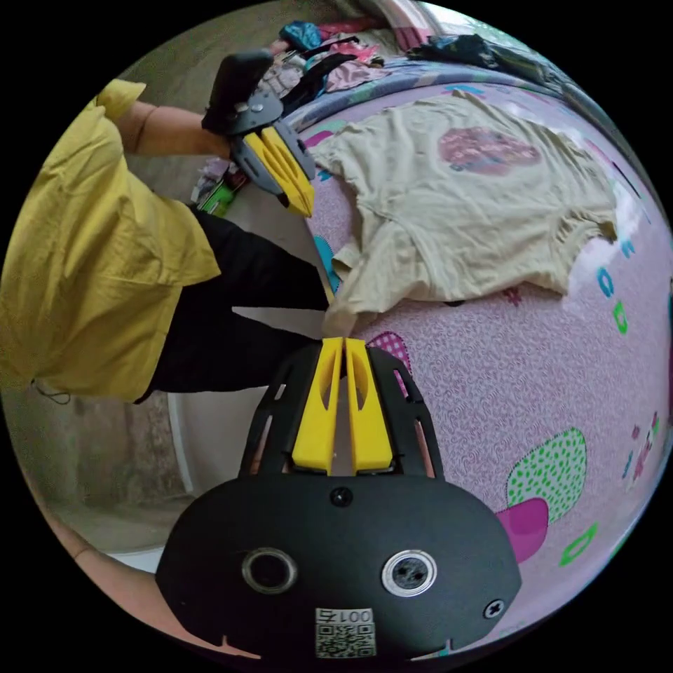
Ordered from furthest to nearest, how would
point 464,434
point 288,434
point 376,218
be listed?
point 376,218 > point 464,434 > point 288,434

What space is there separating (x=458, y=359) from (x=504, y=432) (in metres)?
0.111

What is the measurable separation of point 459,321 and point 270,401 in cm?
23.5

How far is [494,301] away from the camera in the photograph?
0.202 m

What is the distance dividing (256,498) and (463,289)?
0.892 feet

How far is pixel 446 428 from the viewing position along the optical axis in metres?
0.209

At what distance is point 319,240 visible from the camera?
0.326m

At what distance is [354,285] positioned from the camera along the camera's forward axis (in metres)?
0.230

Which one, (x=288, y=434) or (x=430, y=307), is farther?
(x=430, y=307)

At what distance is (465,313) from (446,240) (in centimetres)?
10.7

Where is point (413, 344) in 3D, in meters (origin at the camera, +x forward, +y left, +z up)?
(0.241, -0.096, 0.000)

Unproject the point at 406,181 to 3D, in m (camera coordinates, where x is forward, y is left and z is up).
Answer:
(0.265, -0.120, 0.285)

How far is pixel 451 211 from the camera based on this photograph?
23.0 centimetres

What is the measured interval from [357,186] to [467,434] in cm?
43.6

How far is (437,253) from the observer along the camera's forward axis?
0.745ft

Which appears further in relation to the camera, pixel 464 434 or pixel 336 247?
pixel 336 247

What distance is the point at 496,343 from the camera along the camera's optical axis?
0.196 meters

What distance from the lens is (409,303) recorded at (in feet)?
0.823

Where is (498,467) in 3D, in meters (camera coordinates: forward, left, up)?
(0.167, -0.198, -0.152)

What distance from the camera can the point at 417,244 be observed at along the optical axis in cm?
22.4

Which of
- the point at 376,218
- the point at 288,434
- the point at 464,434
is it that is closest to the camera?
the point at 288,434

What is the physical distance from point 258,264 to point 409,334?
14.31 inches
